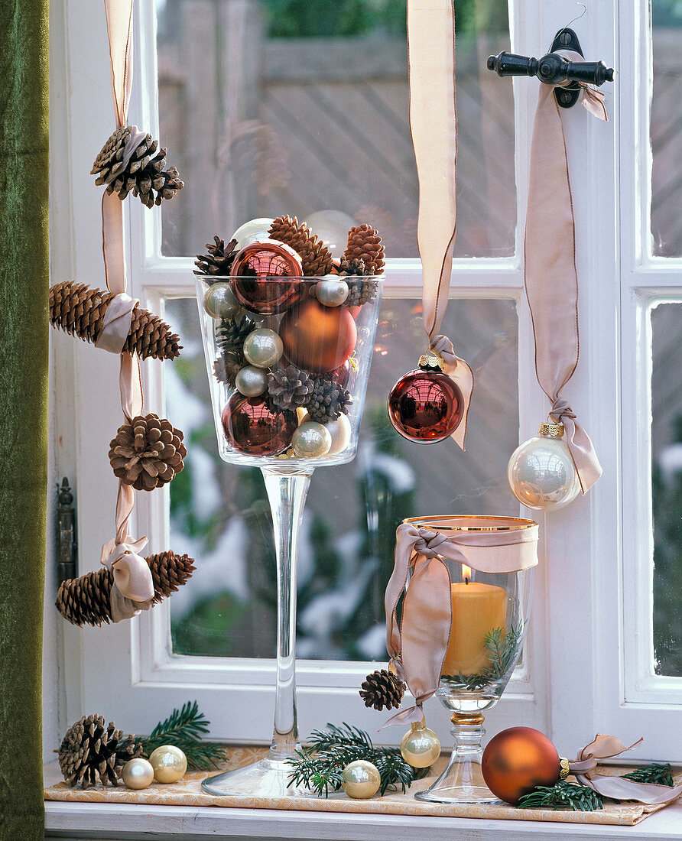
Question: length the glass foot of goblet please
In meters, please.
Answer: About 0.08 m.

Question: Which would measure longer end to end, the pine cone at (100,583) or the glass vase filled with ornaments at (288,401)?
Answer: The glass vase filled with ornaments.

Question: Not the length, the width: how wide is the hanging red ornament at (426,403)? In meters, please.
Answer: About 0.06 m.

